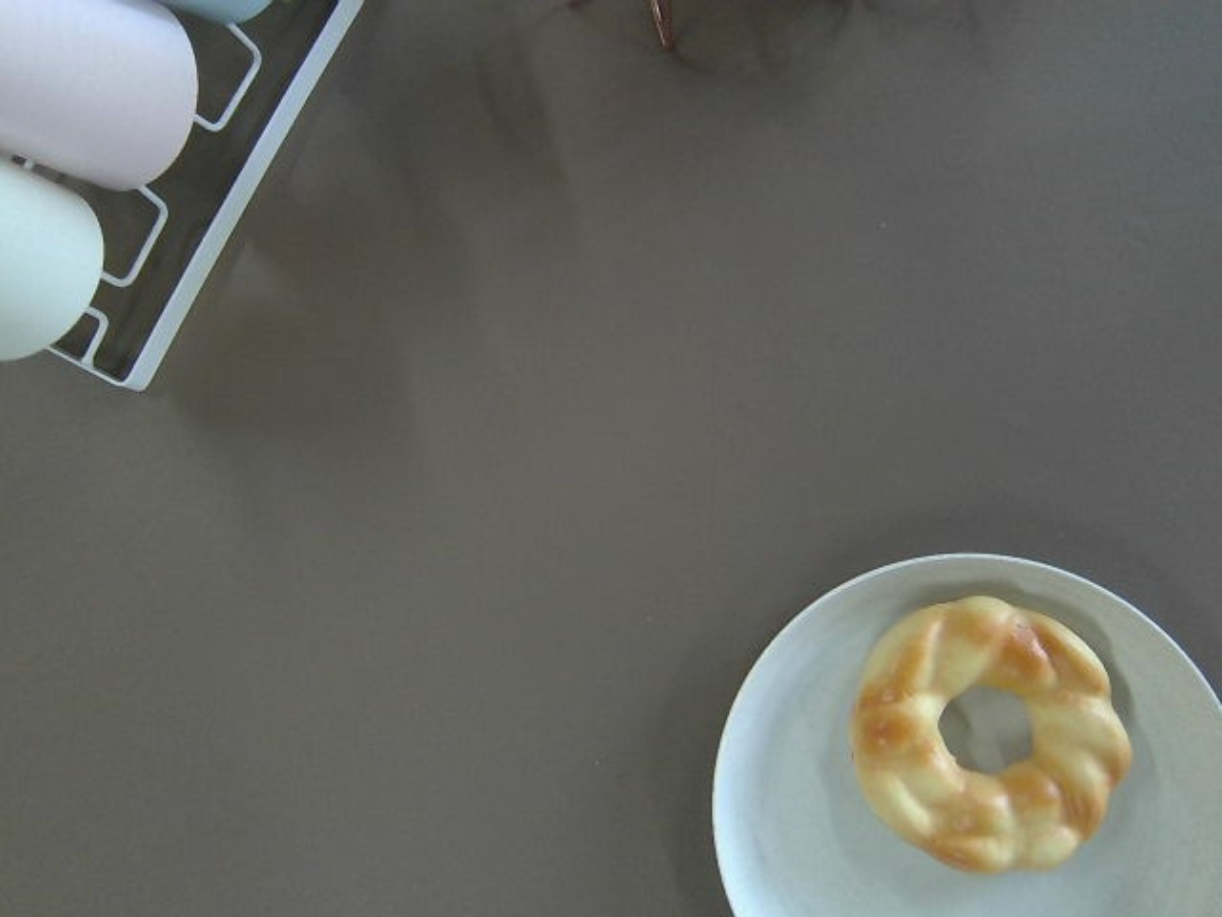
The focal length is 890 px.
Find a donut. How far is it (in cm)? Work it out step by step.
Location: (1024, 816)
Edge pixels: (926, 851), (1048, 617)
Size in pixels = sqrt((1048 - 926)**2 + (851 - 617)**2) = 264 px
Actual size ~ 10.1 cm
Distance from the camera = focal length * actual size / size in pixels = 890 * 10.1 / 264 = 34.0 cm
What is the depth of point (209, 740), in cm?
39.8
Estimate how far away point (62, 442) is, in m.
0.423
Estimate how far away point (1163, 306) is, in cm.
37.4
